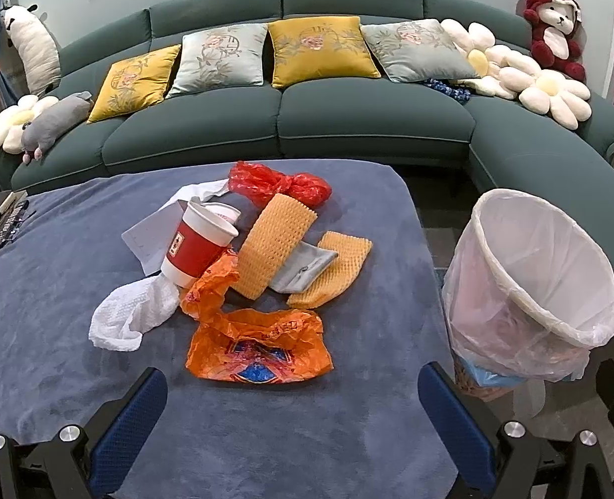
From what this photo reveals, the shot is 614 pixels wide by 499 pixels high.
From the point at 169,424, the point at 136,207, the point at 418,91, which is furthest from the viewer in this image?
the point at 418,91

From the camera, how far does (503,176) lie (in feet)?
2.420

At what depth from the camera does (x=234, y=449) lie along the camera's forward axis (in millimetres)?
239

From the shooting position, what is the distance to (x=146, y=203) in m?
0.522

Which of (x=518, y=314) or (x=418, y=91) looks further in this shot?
(x=418, y=91)

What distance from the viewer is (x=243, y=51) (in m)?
1.094

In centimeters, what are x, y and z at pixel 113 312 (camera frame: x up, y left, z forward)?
(-7.3, 23.4, 31.3)

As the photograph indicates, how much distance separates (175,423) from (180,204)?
0.259 metres

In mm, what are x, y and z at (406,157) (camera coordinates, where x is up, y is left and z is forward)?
(330, -355, 1023)

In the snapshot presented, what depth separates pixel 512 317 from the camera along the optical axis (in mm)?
253

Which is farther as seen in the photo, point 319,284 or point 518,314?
point 319,284

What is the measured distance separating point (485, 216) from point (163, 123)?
1.078 m

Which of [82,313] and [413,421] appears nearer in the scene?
[413,421]

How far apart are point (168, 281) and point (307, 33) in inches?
48.37

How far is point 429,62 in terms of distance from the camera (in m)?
1.007

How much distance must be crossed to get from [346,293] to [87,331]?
0.355 metres

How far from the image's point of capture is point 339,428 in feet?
0.830

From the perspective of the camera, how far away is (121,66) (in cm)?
114.2

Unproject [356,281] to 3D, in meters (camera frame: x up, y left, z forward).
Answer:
(-0.039, -0.061, 0.376)

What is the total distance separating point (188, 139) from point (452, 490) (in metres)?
1.129

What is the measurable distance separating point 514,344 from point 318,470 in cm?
23.5

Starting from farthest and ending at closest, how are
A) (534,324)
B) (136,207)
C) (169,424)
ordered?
(136,207), (169,424), (534,324)

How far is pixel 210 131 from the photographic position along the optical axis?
966 millimetres
